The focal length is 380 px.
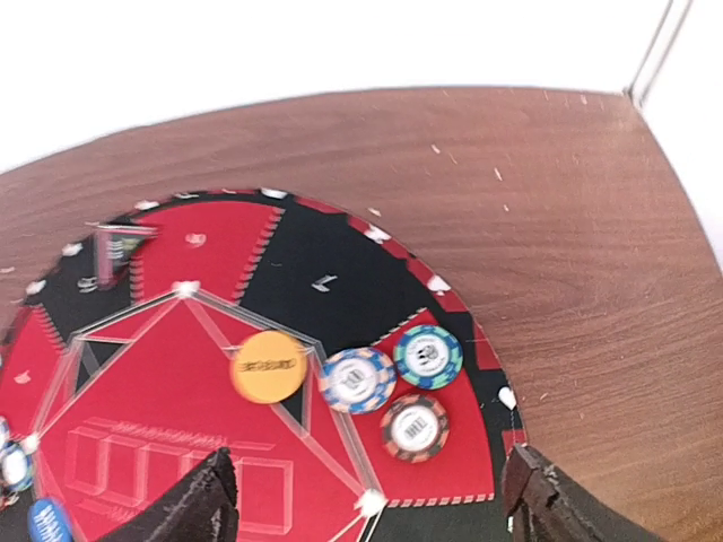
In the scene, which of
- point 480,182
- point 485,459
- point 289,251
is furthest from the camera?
point 480,182

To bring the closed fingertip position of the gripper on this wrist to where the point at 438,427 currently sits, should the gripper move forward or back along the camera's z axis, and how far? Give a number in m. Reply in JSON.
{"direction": "forward", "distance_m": 0.122}

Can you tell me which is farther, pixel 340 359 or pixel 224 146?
pixel 224 146

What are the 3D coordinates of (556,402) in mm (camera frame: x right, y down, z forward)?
(127, 90, 225)

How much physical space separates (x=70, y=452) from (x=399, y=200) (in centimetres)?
33.9

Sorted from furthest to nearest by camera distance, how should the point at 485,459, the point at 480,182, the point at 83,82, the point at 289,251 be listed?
1. the point at 83,82
2. the point at 480,182
3. the point at 289,251
4. the point at 485,459

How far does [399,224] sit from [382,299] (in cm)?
6.5

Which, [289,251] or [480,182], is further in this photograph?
[480,182]

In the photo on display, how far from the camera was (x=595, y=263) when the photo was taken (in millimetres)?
269

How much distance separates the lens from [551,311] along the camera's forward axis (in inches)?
10.03

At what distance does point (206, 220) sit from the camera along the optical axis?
0.302 m

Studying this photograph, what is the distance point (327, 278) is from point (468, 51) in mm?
290

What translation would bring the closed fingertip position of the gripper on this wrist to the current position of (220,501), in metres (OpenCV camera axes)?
(-0.039, 0.005, -0.012)

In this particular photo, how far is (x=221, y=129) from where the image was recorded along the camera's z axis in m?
0.357

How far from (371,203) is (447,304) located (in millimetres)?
102

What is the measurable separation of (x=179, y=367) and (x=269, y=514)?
0.120 m

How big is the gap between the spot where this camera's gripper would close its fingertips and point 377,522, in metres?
0.145

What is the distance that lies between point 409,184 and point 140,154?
0.289 m

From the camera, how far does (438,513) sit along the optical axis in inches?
7.81

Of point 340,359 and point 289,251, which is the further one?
point 289,251

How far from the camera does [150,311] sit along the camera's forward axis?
0.879ft

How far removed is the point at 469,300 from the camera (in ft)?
0.860

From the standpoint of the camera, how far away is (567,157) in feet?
1.048

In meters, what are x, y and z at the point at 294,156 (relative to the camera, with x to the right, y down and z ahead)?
(-0.065, -0.101, 0.332)

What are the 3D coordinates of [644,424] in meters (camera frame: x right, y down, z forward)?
(0.200, 0.112, 0.210)

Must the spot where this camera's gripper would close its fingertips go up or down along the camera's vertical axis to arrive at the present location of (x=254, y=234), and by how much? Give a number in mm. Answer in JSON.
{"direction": "up", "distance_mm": 81}

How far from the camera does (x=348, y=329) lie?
25.5 centimetres
